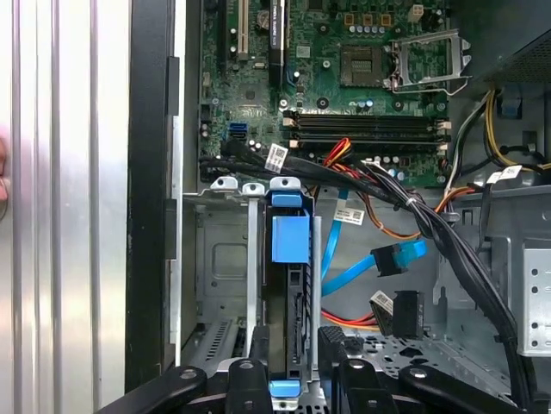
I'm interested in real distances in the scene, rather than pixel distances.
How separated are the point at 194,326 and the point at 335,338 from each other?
20.5 cm

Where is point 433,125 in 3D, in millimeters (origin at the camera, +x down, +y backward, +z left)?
(-81, -325, -153)

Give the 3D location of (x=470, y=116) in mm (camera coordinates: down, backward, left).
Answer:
(-92, -329, -192)

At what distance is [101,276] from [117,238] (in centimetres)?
4.2

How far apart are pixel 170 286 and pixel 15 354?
0.931 feet

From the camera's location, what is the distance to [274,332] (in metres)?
0.195

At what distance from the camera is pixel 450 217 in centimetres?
30.5

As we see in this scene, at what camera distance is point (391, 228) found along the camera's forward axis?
1.125 ft

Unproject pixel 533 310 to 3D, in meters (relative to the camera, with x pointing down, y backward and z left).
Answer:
(0.056, -0.190, -0.146)

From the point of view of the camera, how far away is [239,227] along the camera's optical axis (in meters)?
0.344

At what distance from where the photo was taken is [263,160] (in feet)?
0.868

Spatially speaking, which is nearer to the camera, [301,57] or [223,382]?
[223,382]

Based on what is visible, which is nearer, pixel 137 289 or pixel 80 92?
pixel 137 289

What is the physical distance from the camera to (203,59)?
1.097ft

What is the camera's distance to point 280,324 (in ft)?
0.642

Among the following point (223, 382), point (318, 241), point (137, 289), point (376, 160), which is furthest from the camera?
point (376, 160)

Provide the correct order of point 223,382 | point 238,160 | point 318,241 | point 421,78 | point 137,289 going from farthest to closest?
point 421,78 > point 238,160 > point 318,241 > point 137,289 > point 223,382

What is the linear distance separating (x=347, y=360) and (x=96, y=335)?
1.037 feet

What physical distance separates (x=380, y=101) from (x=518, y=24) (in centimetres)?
11.8

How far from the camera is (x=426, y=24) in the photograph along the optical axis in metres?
0.337

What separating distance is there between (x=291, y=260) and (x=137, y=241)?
0.270 feet

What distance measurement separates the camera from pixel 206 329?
12.51 inches

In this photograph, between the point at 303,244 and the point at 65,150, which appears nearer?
the point at 303,244
